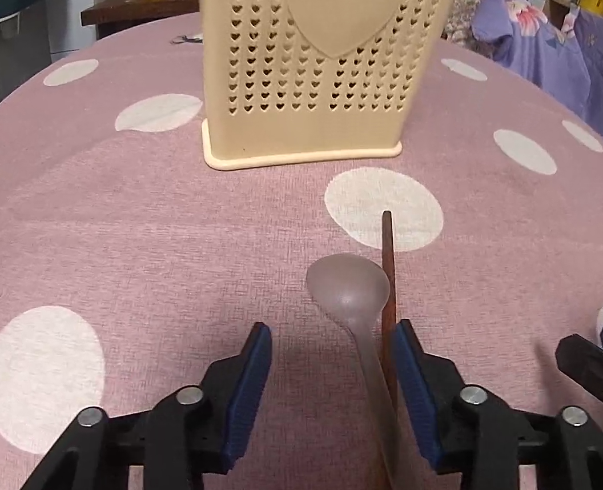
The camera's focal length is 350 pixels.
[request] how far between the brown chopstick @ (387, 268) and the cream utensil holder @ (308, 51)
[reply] 4.5 in.
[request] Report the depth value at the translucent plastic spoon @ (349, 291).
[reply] 5.9 in.
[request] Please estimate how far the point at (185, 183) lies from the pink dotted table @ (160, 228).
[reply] 1.4 in.
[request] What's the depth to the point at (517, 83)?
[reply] 16.3 in.
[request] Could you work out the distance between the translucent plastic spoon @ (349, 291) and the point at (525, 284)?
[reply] 4.1 in.
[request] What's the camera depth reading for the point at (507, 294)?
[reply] 6.3 in.
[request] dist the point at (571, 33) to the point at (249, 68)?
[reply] 41.9 in.
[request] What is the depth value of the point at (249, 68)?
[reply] 6.2 in.
